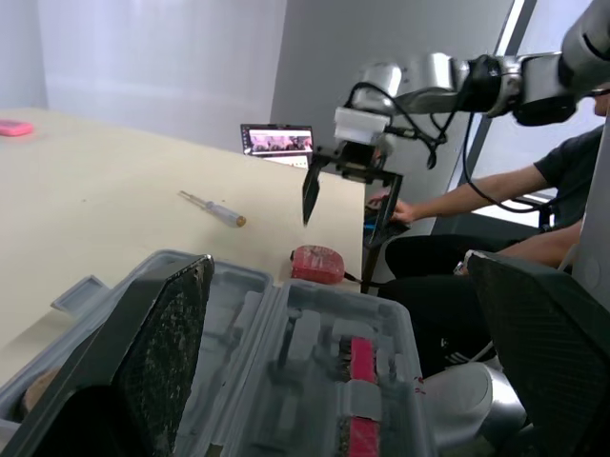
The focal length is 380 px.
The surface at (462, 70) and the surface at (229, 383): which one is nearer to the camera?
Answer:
Between the surface at (462, 70) and the surface at (229, 383), the one more in the foreground is the surface at (229, 383).
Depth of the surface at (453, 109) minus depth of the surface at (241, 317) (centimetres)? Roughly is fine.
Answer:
Along the optical axis, the surface at (453, 109) lies beyond the surface at (241, 317) by 13 centimetres.
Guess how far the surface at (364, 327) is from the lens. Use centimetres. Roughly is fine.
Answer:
The depth of the surface at (364, 327) is 31 centimetres.
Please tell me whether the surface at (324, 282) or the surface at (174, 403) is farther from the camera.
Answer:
Given the surface at (324, 282) and the surface at (174, 403), the farther one from the lens is the surface at (324, 282).
